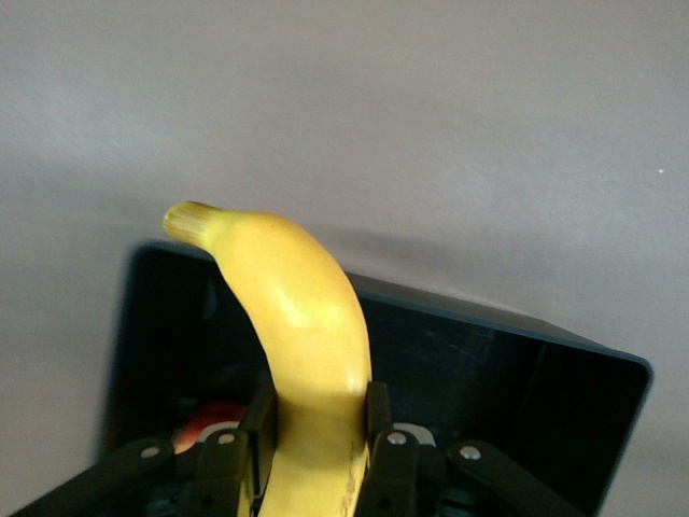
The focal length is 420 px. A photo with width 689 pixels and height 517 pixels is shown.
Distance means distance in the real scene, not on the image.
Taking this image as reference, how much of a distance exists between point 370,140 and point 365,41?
0.233ft

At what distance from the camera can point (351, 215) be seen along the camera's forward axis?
328 millimetres

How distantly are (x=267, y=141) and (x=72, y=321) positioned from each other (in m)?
0.209

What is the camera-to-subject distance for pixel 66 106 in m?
0.299

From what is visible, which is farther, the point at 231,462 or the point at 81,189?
the point at 81,189

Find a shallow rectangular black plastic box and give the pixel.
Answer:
(517,377)

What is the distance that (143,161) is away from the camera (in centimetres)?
30.9

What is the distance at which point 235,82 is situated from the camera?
0.304m

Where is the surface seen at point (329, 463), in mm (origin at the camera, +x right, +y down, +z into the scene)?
(-6, 70, 145)

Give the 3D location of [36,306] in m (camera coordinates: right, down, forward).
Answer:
(-0.243, 0.034, 0.323)

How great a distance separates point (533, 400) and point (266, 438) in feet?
0.974

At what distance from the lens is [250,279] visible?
0.487ft

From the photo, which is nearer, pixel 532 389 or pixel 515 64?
pixel 515 64

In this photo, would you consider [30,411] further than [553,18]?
Yes

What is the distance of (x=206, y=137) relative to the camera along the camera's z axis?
310mm

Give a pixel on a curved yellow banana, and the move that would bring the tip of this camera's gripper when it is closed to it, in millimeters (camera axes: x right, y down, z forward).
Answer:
(300, 355), offset (-6, -31, -23)

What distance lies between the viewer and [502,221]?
337mm

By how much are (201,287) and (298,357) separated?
209mm

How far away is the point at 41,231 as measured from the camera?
1.028 feet

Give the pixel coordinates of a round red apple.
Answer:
(206, 422)
